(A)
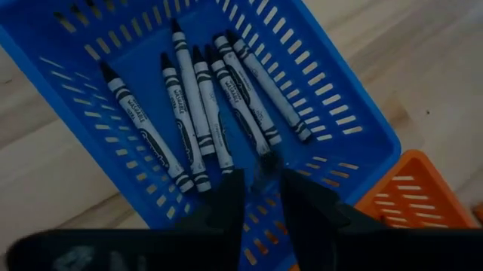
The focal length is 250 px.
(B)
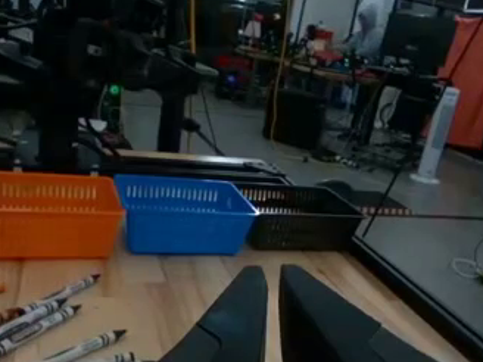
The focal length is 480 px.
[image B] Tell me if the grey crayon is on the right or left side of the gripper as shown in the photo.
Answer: left
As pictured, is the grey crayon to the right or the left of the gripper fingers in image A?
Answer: left
